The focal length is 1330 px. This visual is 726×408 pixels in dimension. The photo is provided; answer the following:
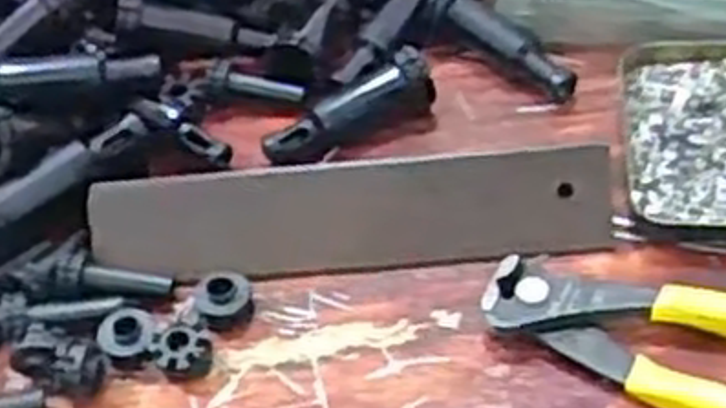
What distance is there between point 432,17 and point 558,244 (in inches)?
4.72

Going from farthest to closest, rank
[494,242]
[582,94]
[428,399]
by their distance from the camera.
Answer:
[582,94] → [494,242] → [428,399]

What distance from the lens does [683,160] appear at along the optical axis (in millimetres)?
459

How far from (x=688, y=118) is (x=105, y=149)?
0.205 meters

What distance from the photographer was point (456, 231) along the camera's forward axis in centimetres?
45.4

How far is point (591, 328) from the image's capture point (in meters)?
0.411

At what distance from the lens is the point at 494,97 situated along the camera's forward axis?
502 millimetres

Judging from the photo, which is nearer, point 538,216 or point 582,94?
point 538,216

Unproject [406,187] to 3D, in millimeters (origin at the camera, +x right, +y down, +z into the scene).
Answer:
(15, -6, 459)

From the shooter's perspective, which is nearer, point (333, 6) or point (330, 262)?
point (330, 262)

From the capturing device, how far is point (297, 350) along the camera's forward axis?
1.411 feet

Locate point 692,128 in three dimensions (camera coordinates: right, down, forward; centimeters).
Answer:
(11.6, -2.6, 46.8)

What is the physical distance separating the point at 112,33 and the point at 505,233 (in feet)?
0.566

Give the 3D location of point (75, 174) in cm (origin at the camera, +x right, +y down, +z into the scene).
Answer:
(-9.8, -1.0, 45.8)

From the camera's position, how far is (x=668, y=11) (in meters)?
0.504

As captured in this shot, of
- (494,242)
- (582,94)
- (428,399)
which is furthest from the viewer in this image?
(582,94)

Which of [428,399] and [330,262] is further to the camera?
[330,262]

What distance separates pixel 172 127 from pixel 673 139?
17.9cm

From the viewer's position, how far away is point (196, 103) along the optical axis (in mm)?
509

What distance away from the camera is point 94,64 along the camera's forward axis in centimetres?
47.7

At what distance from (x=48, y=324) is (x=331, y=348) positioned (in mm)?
91

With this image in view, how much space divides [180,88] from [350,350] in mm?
137

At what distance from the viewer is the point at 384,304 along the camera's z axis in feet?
1.444
